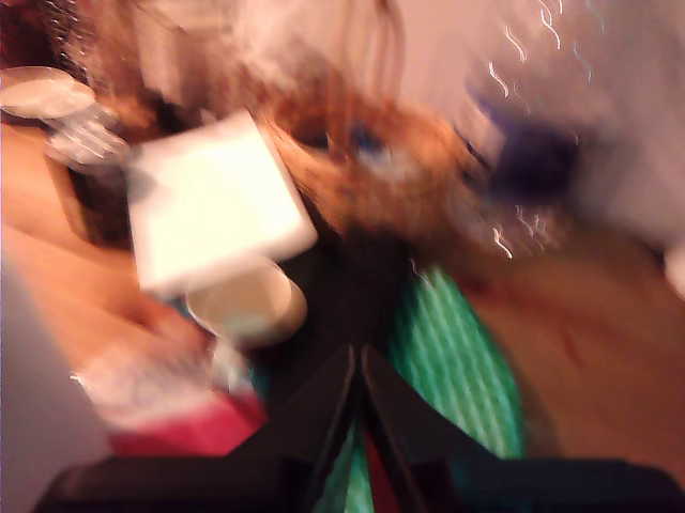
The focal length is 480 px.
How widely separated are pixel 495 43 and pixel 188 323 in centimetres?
44.9

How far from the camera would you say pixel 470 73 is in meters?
0.601

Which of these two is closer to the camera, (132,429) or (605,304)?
(132,429)

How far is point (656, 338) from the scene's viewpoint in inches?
20.45

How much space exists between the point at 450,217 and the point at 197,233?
283 millimetres

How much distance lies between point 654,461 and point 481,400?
167 millimetres

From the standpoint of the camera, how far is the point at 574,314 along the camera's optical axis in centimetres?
53.4

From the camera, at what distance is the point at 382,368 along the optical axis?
0.115 metres

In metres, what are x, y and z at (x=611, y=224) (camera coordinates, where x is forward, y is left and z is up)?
(0.650, -0.350, 0.046)

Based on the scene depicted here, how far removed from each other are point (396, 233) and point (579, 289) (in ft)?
0.764

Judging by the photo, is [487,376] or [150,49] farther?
[150,49]

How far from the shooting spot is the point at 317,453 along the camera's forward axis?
0.263ft

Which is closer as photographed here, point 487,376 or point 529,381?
point 487,376

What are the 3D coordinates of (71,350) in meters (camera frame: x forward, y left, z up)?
(0.434, 0.248, -0.081)

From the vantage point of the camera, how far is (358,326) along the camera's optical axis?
40.7cm

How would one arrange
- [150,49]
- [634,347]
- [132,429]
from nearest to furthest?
[132,429] → [634,347] → [150,49]

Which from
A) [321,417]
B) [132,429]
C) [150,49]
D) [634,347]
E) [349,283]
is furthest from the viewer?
[150,49]

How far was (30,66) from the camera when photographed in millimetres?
779

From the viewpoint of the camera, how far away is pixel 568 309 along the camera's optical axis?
53.9 centimetres

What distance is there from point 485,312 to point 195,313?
304mm

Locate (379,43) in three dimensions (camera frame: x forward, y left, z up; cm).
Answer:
(63.0, -3.9, 28.0)

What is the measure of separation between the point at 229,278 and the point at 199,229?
0.231 feet

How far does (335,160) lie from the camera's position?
0.484m
